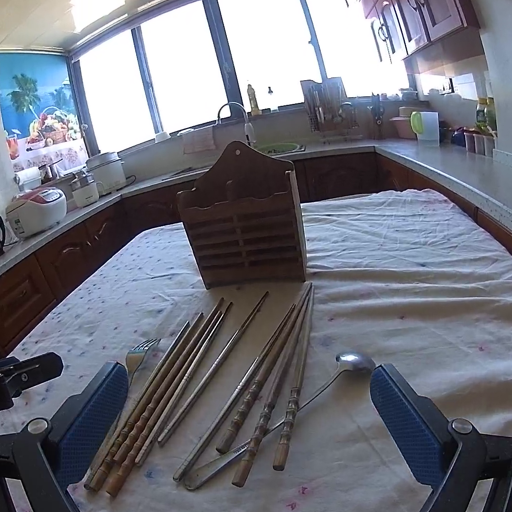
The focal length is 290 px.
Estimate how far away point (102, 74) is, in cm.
181.2
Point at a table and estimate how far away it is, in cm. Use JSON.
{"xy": [431, 286], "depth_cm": 28.7}
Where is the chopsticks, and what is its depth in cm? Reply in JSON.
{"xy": [203, 384], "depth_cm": 24.5}
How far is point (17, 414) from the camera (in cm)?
23.3
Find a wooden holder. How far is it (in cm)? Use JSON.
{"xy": [246, 233], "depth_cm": 35.4}
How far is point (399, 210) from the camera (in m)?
0.512
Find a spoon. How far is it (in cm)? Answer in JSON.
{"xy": [353, 363], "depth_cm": 22.0}
